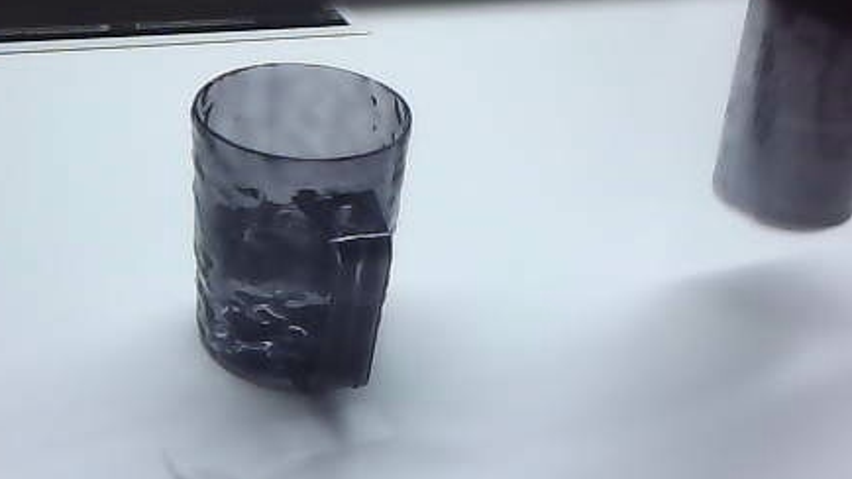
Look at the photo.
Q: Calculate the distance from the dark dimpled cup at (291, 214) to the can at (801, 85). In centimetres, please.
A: 20.5
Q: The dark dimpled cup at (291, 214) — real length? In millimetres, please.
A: 122
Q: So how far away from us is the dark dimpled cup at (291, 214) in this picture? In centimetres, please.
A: 28.8
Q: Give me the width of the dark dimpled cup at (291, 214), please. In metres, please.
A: 0.070
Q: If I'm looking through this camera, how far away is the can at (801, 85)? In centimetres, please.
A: 34.2
